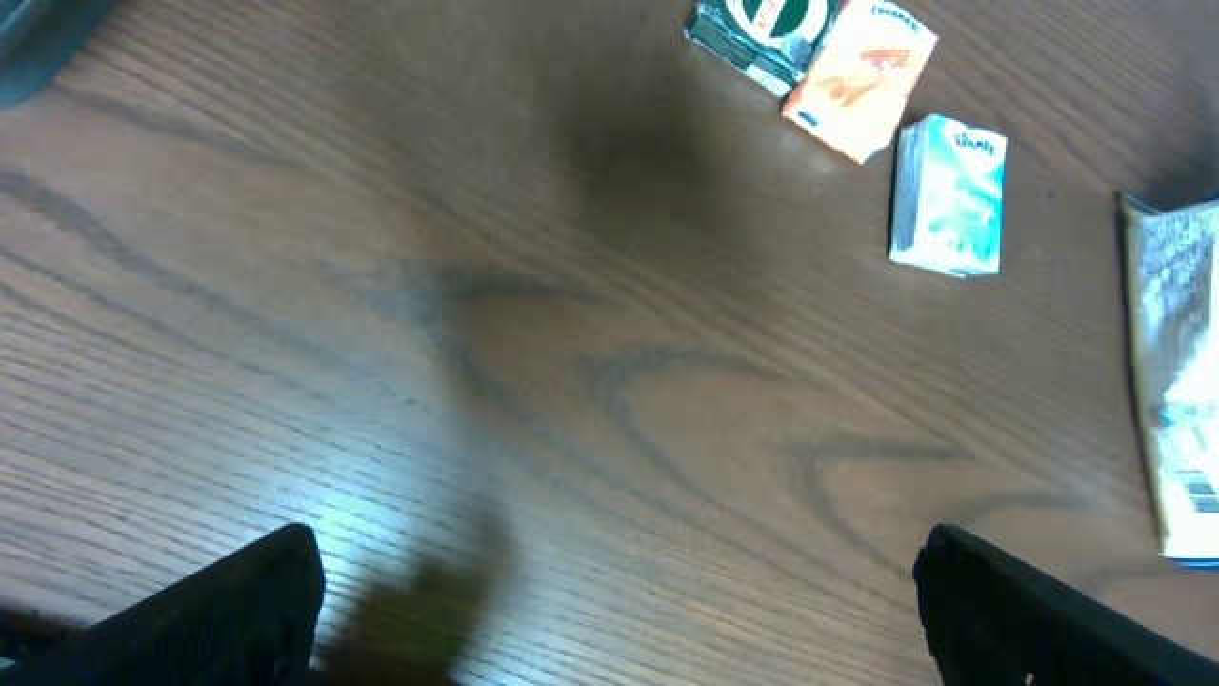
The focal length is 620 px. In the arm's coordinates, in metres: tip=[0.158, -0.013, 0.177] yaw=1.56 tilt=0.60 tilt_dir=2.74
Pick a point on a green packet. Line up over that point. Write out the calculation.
Green packet: at (764, 35)
Spot straight below the gripper: (506, 458)
Offset right in the image ≈ 0.113 m
Offset up in the image ≈ 0.197 m
Image right, in the arm's axes = (cos(yaw), sin(yaw)) = (cos(1.56), sin(1.56)) = (0.011, 1.000)
Image up, in the arm's axes = (-sin(yaw), cos(yaw)) = (-1.000, 0.011)
Move = offset right * image right + offset up * image up = 0.113 * (0.011, 1.000) + 0.197 * (-1.000, 0.011) = (-0.196, 0.115) m
New position = tip + move = (0.158, -0.013) + (-0.196, 0.115) = (-0.038, 0.102) m
Distance to move = sqrt((-0.196)^2 + 0.115^2) = 0.227 m
Lined up already (within 0.02 m)? 0.227 >= 0.02, so no
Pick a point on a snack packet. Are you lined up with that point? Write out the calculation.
Snack packet: at (844, 105)
Spot straight below the gripper: (506, 458)
Offset right in the image ≈ 0.157 m
Offset up in the image ≈ 0.170 m
Image right, in the arm's axes = (cos(yaw), sin(yaw)) = (cos(1.56), sin(1.56)) = (0.011, 1.000)
Image up, in the arm's axes = (-sin(yaw), cos(yaw)) = (-1.000, 0.011)
Move = offset right * image right + offset up * image up = 0.157 * (0.011, 1.000) + 0.170 * (-1.000, 0.011) = (-0.168, 0.159) m
New position = tip + move = (0.158, -0.013) + (-0.168, 0.159) = (-0.010, 0.146) m
Distance to move = sqrt((-0.168)^2 + 0.159^2) = 0.231 m
Lined up (within 0.02 m)? 0.231 >= 0.02, so no
